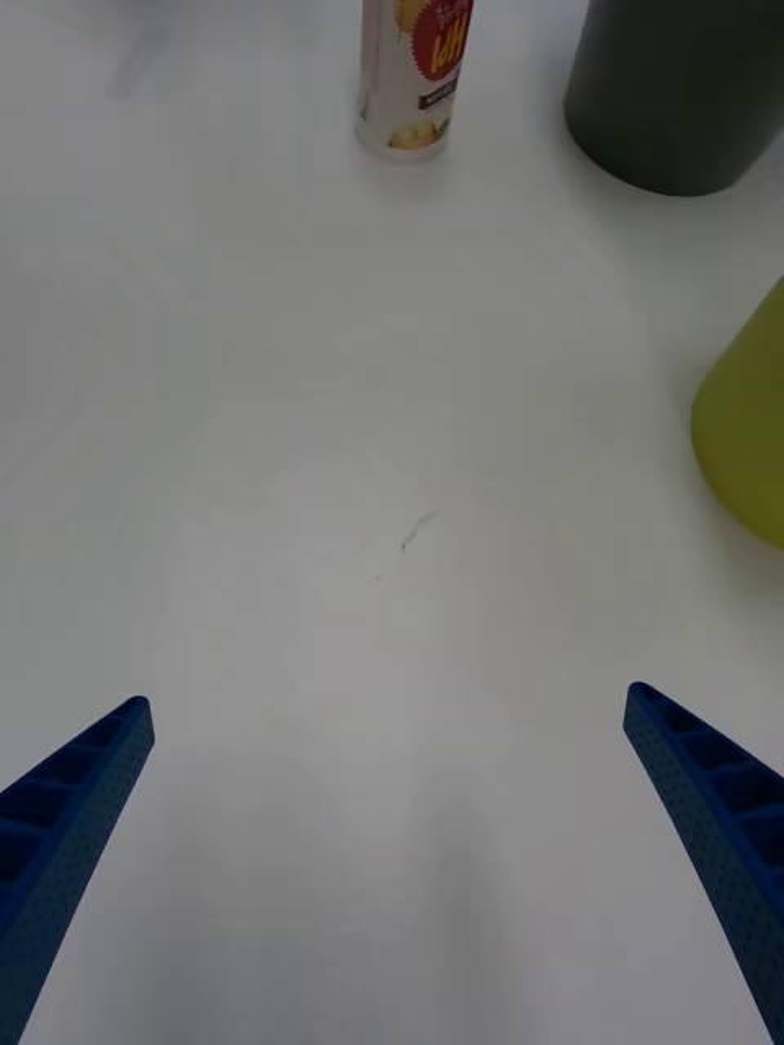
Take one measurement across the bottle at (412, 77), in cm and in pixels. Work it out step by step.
True size ≈ 6.2 cm
Opposite edges: (360, 75), (457, 80)
Size in the image = √((457 - 360)² + (80 - 75)²) = 97 px
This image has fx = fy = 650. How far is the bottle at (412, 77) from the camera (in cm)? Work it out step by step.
Distance from the camera = focal length × true size / size in the image = 650 × 6.2 / 97 = 41.5 cm
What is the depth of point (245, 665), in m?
0.305
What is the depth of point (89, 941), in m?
0.255
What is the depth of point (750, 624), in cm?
34.7
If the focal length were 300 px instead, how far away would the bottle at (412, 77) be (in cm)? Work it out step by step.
Distance from the camera = focal length × true size / size in the image = 300 × 6.2 / 97 = 19.2 cm
